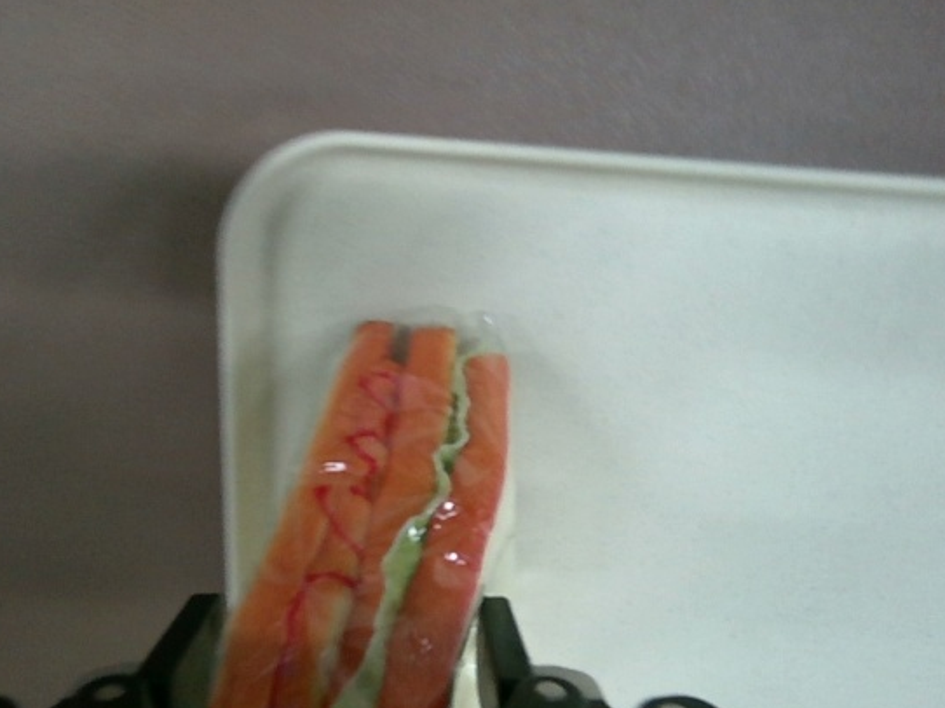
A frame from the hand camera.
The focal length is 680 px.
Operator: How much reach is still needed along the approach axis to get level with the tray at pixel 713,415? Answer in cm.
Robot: 4.4 cm.
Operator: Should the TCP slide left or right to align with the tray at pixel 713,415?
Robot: Right.
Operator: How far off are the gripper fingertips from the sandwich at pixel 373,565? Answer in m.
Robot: 0.043 m.
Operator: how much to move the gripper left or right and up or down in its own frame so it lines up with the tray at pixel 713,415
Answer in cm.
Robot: Right 10.5 cm, up 4.3 cm.
